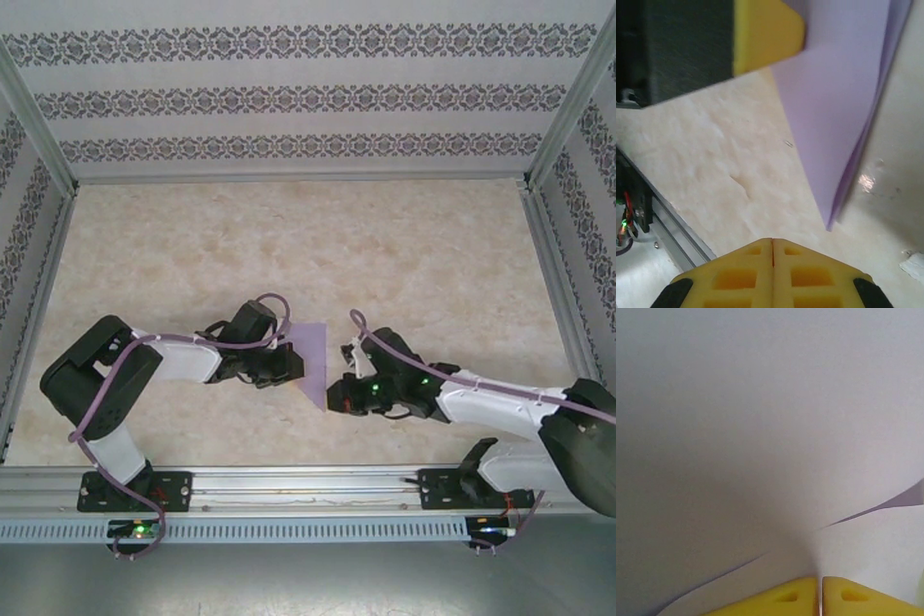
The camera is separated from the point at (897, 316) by 8.5 centimeters.
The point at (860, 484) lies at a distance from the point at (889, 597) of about 2.8 centimeters.
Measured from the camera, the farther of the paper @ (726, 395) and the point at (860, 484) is the point at (860, 484).
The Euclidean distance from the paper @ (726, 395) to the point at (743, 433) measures 0.8 centimeters.
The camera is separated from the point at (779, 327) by 6.7 centimeters.
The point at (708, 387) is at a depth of 6.2 centimeters.
